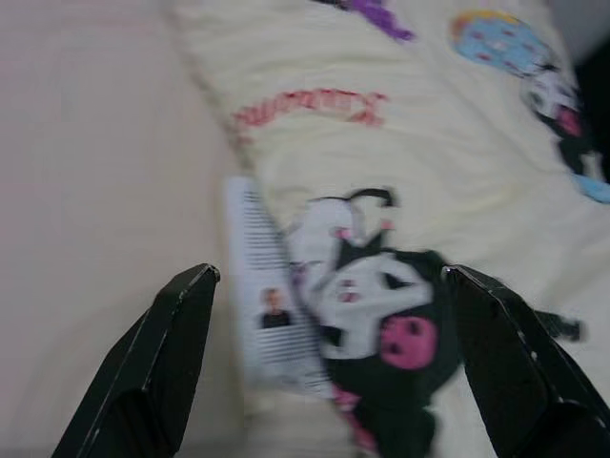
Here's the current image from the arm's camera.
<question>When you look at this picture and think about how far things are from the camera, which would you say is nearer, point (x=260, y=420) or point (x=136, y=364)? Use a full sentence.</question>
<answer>Of point (x=136, y=364) and point (x=260, y=420), the one nearer the lens is point (x=136, y=364).</answer>
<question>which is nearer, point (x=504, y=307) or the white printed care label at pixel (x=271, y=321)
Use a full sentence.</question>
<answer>In the depth comparison of point (x=504, y=307) and the white printed care label at pixel (x=271, y=321), the closer one is point (x=504, y=307).</answer>
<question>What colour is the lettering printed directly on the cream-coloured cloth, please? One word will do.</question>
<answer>Red</answer>
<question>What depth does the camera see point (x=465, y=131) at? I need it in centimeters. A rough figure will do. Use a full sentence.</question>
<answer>The distance from the camera to point (x=465, y=131) is 39 centimetres.</answer>
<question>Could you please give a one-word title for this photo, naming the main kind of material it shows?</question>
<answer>Fabric</answer>
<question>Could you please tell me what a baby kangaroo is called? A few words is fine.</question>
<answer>It's called a joey.</answer>
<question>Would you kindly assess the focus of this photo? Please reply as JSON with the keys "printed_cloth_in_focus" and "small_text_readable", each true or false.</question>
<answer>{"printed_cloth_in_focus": false, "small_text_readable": false}</answer>
